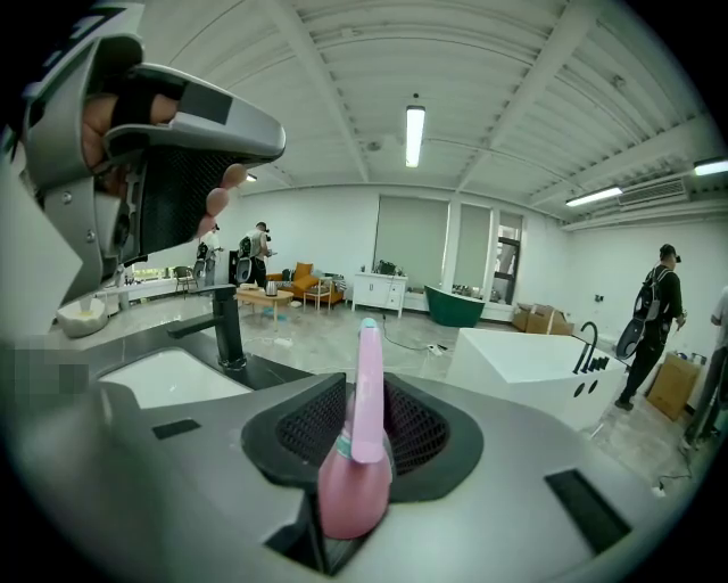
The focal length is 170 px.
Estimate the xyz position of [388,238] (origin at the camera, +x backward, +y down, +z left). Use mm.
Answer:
(-3640, -1135, -515)

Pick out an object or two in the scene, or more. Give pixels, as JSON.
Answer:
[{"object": "pink spray bottle", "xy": [356, 484]}]

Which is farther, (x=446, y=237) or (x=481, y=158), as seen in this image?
(x=446, y=237)

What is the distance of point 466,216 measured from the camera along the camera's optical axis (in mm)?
3261

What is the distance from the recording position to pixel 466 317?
2910mm

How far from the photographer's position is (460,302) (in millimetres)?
2817

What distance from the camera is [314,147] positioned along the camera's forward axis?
2.308m

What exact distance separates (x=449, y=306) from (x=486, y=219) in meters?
2.243

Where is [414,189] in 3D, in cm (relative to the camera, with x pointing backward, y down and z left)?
(-330.5, -216.8, -106.8)

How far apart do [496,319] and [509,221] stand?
2.280 m

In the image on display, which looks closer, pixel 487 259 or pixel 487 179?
pixel 487 179

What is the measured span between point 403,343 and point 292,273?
10.063 feet

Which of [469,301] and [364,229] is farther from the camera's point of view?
[364,229]

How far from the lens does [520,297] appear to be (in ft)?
10.784

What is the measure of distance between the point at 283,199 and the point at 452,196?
3.972m

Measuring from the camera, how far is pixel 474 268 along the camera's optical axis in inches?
135.49

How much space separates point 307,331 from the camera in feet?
7.547

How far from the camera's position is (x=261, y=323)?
2.330 meters
